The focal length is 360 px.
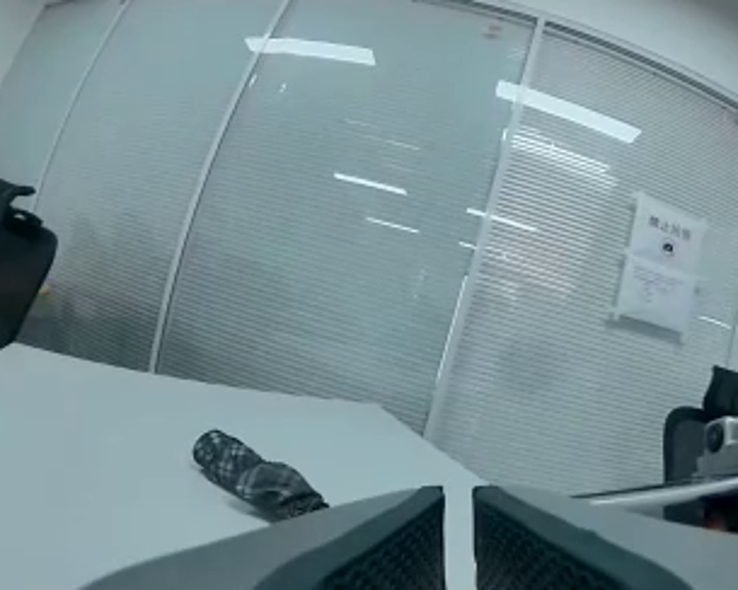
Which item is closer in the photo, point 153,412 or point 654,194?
point 153,412

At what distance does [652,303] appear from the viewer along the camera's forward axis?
3.484 ft

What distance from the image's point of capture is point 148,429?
1.943ft

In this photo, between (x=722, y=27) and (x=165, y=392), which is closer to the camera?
(x=165, y=392)

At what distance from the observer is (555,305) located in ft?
3.733

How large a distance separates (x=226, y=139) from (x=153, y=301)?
0.693 meters

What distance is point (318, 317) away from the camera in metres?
1.292

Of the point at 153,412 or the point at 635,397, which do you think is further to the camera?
the point at 635,397

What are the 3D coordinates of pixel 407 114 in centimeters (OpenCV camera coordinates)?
(12.4, -67.4, 129.4)

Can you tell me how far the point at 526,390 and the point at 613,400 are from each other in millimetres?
333

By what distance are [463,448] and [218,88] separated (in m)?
1.730

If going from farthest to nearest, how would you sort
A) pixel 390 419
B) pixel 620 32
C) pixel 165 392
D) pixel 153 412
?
pixel 620 32 → pixel 390 419 → pixel 165 392 → pixel 153 412

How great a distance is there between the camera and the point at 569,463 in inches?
42.47

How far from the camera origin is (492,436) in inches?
44.95

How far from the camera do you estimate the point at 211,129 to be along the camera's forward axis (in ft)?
4.728

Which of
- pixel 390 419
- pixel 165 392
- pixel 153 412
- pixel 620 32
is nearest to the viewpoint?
pixel 153 412

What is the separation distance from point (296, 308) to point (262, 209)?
0.393m

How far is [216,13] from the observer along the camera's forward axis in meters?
1.518

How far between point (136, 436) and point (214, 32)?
175.0 cm

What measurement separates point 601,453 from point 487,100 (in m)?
1.389

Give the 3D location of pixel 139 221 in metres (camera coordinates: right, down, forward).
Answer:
(-0.965, -0.307, 1.464)

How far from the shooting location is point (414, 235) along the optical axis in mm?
1251

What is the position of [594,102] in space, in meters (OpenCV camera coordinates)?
(0.841, -0.779, 1.165)
